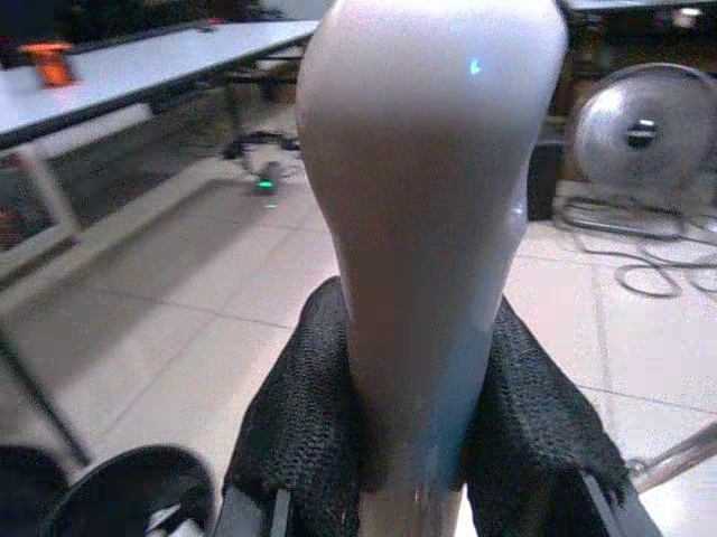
Question: What's the camera's distance to the spot at 355,382?
1. 6 centimeters
2. 18 centimeters
3. 11 centimeters
4. 4 centimeters
Answer: 1.

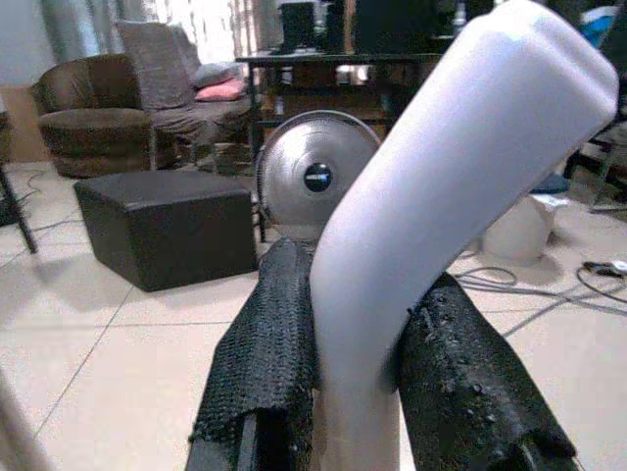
Question: What's the camera's distance to the spot at 445,92?
1. 3 centimeters
2. 2 centimeters
3. 6 centimeters
4. 13 centimeters
Answer: 3.

